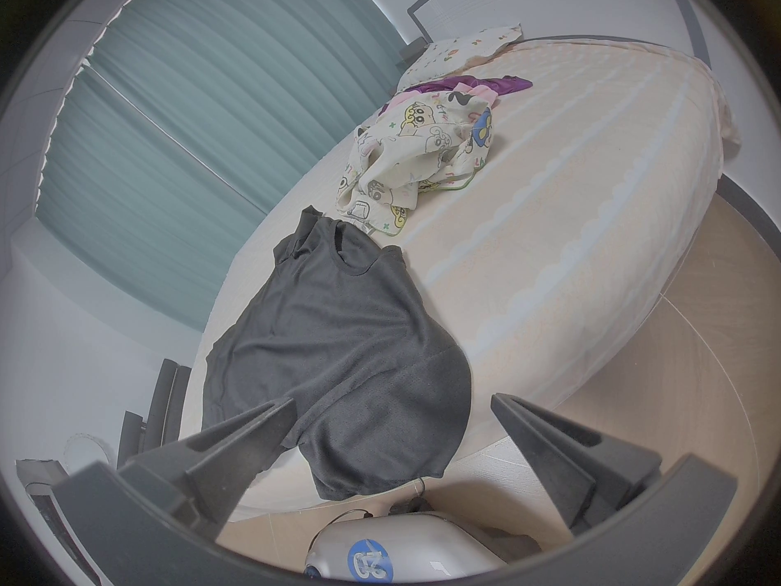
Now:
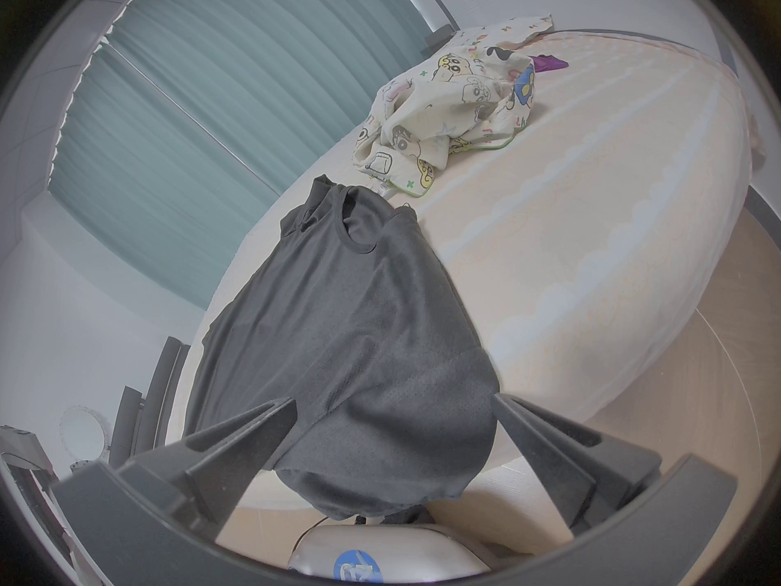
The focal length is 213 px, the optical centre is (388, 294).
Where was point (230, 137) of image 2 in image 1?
[214, 158]
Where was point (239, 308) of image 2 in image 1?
[242, 333]
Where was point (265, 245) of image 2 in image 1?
[259, 269]
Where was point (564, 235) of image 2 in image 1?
[500, 277]
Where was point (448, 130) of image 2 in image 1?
[415, 178]
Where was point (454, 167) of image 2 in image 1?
[423, 207]
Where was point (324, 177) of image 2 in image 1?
[311, 208]
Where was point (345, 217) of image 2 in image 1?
[337, 248]
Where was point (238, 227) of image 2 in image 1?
[227, 247]
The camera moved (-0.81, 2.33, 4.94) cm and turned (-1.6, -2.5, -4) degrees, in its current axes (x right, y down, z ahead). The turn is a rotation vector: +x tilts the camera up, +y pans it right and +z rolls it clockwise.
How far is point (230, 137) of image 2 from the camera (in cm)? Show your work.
Match in image 1: (214, 158)
Lens distortion: too large to triangulate
Estimated depth ~ 108.1 cm
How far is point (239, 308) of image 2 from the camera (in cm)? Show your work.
Match in image 1: (242, 333)
Lens distortion: too large to triangulate
Estimated depth ~ 36.6 cm
